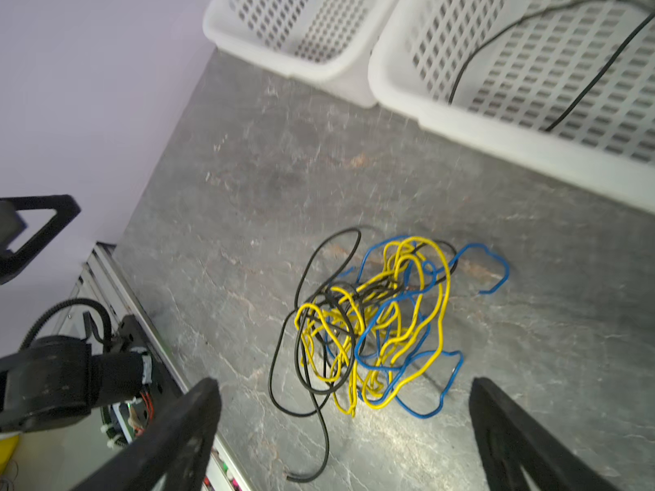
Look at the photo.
Operator: What's the left-right separation from the fingertips to the white basket located at (641, 144)?
Robot: 21.9 cm to the right
Operator: would 6.3 cm of forward travel leave the gripper short of the white basket located at (641, 144)
Reply YES or NO.
Robot: YES
